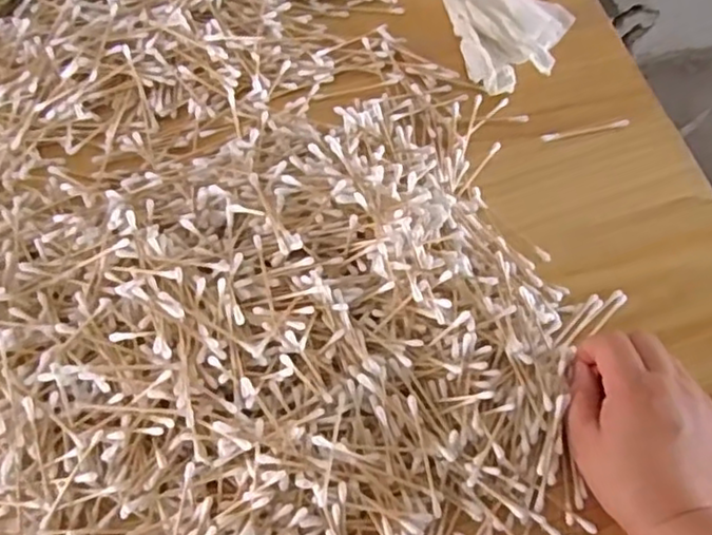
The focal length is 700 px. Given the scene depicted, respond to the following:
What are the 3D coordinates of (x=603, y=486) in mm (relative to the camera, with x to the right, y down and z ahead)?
(148, 131, 420)

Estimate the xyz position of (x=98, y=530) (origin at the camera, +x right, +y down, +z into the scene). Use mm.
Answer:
(-158, 161, 428)

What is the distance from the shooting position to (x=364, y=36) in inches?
23.44

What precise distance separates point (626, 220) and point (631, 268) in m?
0.042

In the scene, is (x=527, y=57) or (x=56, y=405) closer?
(x=56, y=405)

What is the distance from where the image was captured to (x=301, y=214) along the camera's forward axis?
1.570ft

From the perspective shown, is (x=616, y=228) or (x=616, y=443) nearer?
(x=616, y=443)

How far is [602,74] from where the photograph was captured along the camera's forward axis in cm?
58.0

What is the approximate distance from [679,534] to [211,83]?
45.7cm

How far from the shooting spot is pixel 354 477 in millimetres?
425

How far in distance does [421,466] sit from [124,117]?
1.173 ft

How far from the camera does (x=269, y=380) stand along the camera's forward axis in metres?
0.446

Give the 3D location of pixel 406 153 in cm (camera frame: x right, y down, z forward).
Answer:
(3.8, -8.6, 53.0)

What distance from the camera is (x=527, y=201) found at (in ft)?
1.763

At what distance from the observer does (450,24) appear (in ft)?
1.979

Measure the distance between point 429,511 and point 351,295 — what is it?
5.57 inches

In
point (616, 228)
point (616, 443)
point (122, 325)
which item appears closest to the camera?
point (616, 443)

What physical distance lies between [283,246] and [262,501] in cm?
15.3

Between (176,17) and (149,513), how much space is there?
0.389 m

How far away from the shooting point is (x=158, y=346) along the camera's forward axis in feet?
1.398

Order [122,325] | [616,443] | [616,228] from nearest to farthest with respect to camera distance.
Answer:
1. [616,443]
2. [122,325]
3. [616,228]

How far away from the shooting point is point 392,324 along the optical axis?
466mm

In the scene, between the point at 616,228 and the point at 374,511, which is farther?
the point at 616,228
